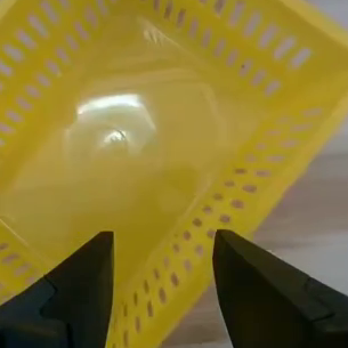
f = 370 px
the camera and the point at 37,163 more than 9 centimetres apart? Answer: Yes.
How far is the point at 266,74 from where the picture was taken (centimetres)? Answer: It's about 16.4 centimetres away.
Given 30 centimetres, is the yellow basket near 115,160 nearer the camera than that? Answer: Yes.
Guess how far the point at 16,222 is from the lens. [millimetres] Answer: I'd estimate 177 millimetres.
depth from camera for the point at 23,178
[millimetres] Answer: It's 177 millimetres away.
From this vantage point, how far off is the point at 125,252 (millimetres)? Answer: Somewhere near 178 millimetres.
